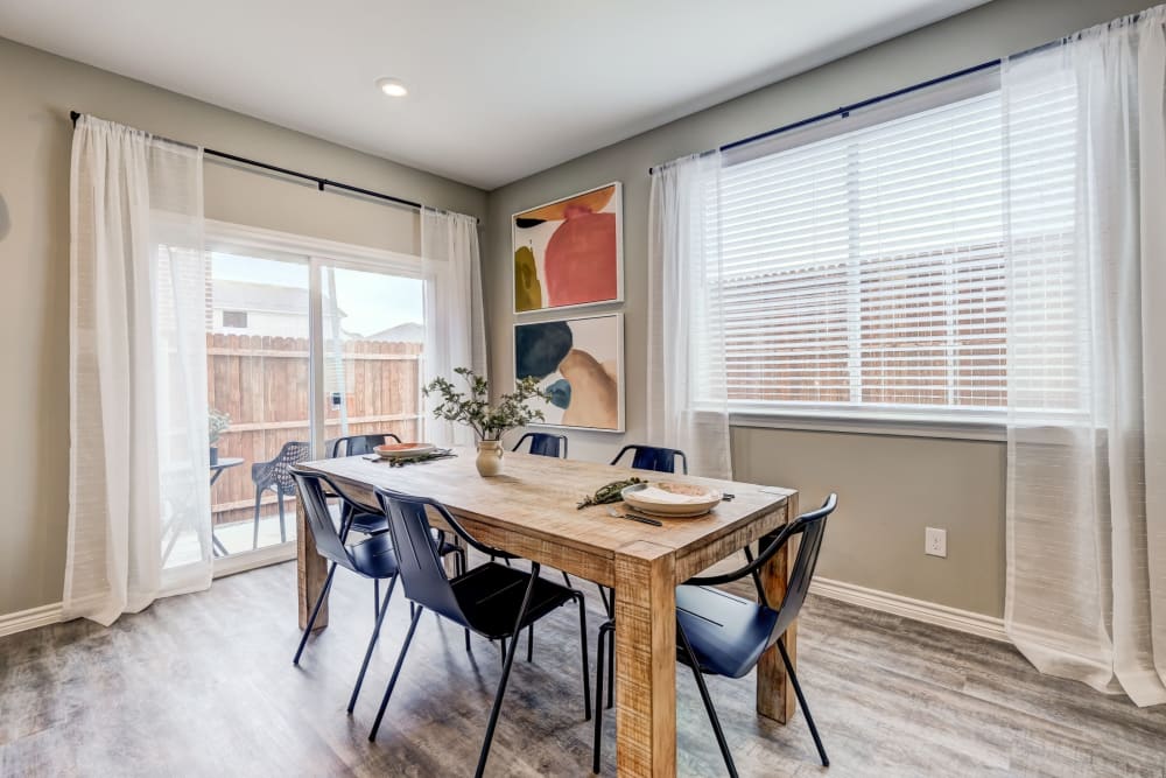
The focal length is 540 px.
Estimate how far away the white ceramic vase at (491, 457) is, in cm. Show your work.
Edges: (489, 440), (489, 477)
Physical span ≈ 14.9 cm
Span in the image = 477 - 440 = 37 px
Depth = focal length × physical span / span in the image = 540 × 14.9 / 37 = 217.5 cm
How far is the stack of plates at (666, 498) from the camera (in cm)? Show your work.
Edges: (622, 500), (722, 500)
Physical span ≈ 28.7 cm
Span in the image = 722 - 622 = 100 px
Depth = focal length × physical span / span in the image = 540 × 28.7 / 100 = 155.0 cm
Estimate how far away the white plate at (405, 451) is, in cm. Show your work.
Edges: (375, 453), (436, 449)
Physical span ≈ 29.9 cm
Span in the image = √((436 - 375)² + (453 - 449)²) = 61 px
Depth = focal length × physical span / span in the image = 540 × 29.9 / 61 = 264.7 cm
